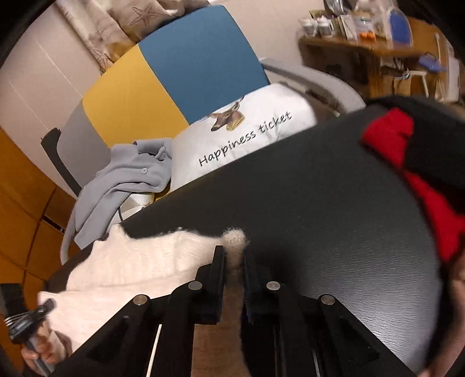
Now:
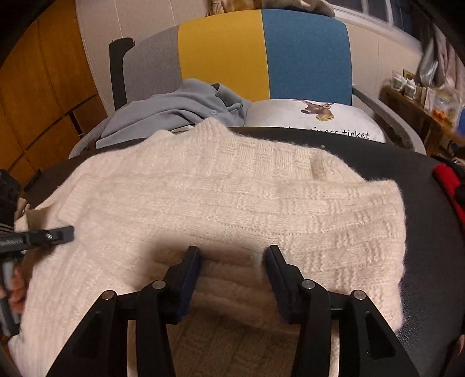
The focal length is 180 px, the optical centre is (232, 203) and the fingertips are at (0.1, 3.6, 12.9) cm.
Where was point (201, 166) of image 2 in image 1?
[118, 274]
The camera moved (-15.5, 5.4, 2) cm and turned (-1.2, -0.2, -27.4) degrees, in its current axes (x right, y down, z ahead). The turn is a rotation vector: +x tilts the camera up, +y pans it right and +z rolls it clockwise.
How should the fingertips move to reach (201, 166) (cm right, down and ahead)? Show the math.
In image 1: (118, 274)
Lens distortion: too large to triangulate
Estimated depth ≈ 18.2 cm
Right of the camera ≈ -3.2 cm
Down from the camera ≈ -3.9 cm
Offset = (right, down, depth) − fingertips = (-3.2, -3.9, 18.2) − (0.1, 3.6, 12.9) = (-3.3, -7.5, 5.3) cm
Between the fingers? no
